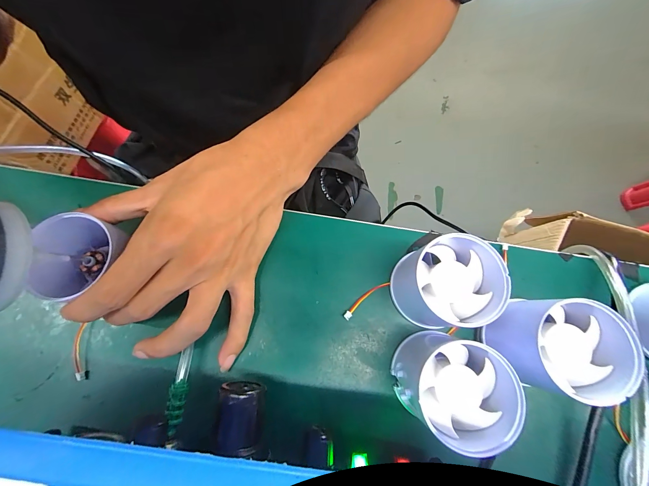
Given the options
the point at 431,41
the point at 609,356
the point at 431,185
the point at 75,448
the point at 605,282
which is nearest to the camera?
the point at 75,448

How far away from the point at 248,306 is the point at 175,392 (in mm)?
63

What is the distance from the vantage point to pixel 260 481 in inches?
3.64

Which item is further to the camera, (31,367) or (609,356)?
(31,367)

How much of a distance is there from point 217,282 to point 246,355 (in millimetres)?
58

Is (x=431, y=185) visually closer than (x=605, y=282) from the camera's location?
No

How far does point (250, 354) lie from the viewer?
0.192 meters

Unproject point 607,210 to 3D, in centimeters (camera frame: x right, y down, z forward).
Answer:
(105.1, -11.9, 103.8)

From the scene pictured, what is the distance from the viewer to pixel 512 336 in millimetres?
166

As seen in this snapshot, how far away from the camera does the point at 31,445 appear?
95mm

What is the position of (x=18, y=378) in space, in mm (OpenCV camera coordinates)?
(-206, 92, 188)

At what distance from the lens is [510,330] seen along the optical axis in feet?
0.556

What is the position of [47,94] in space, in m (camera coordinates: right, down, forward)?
(-0.452, -0.242, 0.456)

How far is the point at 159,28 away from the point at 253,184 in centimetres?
15.0

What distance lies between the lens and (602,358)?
0.156m

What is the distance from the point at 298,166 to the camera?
205mm

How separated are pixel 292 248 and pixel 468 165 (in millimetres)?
1830

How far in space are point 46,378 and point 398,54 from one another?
1.143 feet

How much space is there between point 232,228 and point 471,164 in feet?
6.157

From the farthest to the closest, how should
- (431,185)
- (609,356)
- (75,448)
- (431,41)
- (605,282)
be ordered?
(431,185) > (431,41) > (605,282) > (609,356) > (75,448)

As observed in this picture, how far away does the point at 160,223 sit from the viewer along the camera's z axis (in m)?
0.151

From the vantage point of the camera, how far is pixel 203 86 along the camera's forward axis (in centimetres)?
24.2

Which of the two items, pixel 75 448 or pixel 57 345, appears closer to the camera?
pixel 75 448
